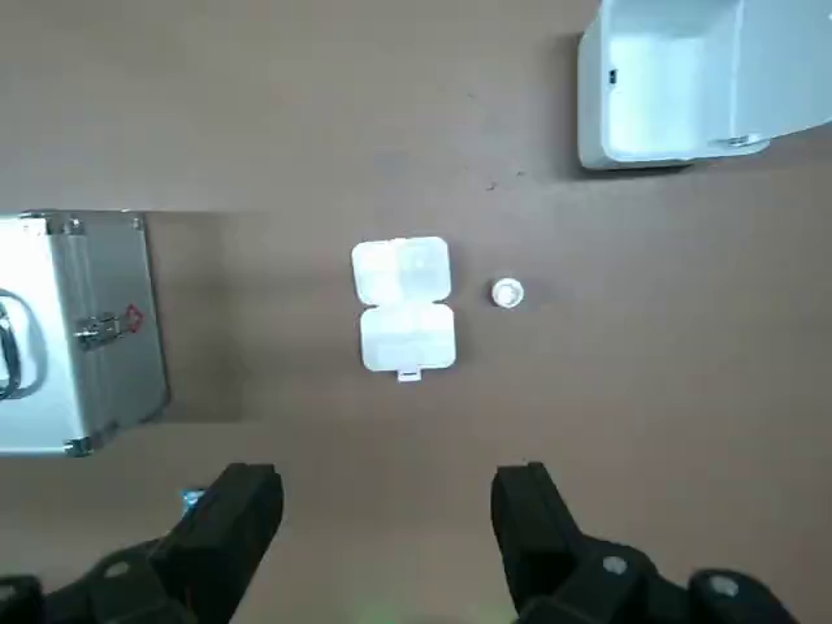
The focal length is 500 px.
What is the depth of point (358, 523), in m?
0.67
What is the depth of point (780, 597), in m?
0.64
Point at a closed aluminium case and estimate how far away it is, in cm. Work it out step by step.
Position in the image: (66, 330)
Endpoints: (84, 211), (84, 454)
Span in pixels = 454 − 211 = 243 px
Physical span ≈ 24.7 cm
Distance = focal length × physical span ÷ span in pixels = 500 × 24.7 ÷ 243 = 50.8 cm
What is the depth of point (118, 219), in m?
0.56
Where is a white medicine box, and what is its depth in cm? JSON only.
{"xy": [403, 306], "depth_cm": 59.6}
